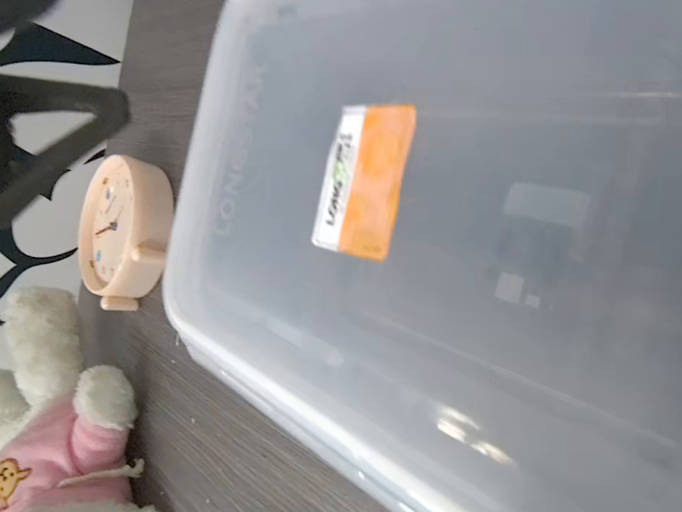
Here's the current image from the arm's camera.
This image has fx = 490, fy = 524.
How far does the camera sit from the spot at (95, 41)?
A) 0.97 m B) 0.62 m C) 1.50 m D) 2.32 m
B
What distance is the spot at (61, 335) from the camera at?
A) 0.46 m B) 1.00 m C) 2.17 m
A
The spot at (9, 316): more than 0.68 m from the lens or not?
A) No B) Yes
A
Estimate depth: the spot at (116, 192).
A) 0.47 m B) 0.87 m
A
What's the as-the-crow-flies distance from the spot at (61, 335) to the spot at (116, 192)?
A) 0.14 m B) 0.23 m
A
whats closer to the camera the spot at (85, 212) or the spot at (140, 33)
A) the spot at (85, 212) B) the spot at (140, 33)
A
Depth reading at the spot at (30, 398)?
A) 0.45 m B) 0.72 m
A
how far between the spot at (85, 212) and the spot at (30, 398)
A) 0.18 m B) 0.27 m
A
